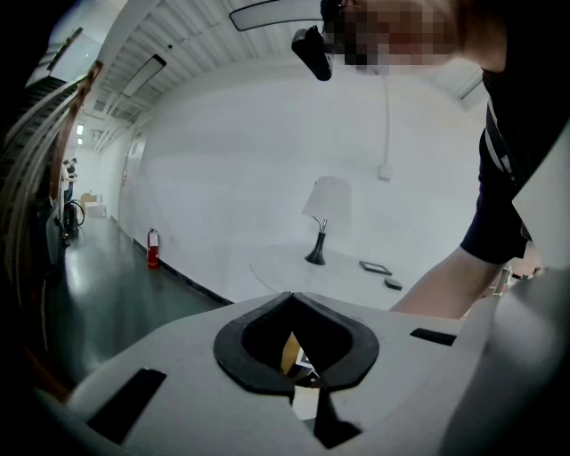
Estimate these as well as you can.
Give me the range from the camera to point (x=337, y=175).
Its depth is about 80 centimeters.

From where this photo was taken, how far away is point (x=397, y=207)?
It's about 73 centimeters away.

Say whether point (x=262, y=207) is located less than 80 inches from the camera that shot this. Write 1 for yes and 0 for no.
1

